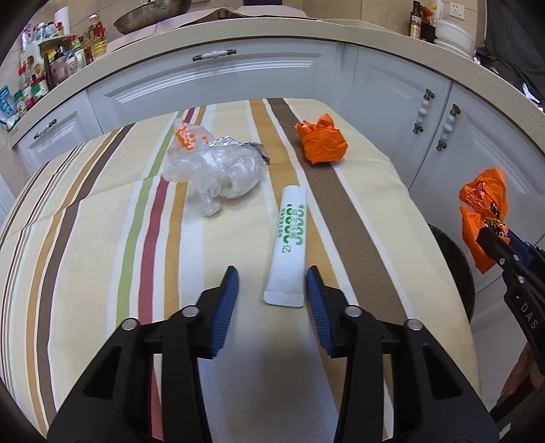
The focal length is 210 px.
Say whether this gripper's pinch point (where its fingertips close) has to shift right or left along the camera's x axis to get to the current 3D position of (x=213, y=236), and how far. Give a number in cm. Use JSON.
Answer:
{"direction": "left", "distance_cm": 4.2}

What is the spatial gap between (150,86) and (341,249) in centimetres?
62.0

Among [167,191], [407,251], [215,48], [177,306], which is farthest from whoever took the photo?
[215,48]

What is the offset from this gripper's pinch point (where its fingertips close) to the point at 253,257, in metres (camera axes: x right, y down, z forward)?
(-0.013, -0.011, 0.006)

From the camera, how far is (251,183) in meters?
0.160

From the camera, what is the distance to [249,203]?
0.544ft

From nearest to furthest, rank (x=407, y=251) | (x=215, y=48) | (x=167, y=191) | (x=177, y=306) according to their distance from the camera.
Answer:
(x=177, y=306)
(x=407, y=251)
(x=167, y=191)
(x=215, y=48)

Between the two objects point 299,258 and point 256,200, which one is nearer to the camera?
point 299,258

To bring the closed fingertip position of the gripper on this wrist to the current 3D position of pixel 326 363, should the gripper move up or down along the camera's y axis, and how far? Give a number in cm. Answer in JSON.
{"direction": "down", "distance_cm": 4.3}

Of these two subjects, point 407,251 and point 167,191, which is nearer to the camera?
point 407,251

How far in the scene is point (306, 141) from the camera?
193mm

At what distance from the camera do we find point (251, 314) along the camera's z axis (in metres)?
0.112

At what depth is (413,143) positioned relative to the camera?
1.377 ft

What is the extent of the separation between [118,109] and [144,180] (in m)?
0.483

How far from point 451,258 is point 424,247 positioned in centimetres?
34.0

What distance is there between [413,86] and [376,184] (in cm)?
40.8

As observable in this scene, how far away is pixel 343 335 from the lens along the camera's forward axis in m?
0.069

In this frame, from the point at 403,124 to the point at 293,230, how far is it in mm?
503

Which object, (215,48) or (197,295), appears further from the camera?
(215,48)

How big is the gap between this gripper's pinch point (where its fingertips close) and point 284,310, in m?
0.025

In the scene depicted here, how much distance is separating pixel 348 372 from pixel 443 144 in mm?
483

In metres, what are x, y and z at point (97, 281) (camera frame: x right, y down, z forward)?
(-0.140, 0.048, 0.118)

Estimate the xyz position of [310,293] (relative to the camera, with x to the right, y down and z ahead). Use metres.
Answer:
(0.021, 0.041, 0.112)

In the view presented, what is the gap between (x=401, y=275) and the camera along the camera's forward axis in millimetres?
123

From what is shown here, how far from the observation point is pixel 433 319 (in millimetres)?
100

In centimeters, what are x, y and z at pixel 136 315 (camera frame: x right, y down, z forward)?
(-9.0, 6.2, 10.6)

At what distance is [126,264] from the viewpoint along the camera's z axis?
130mm
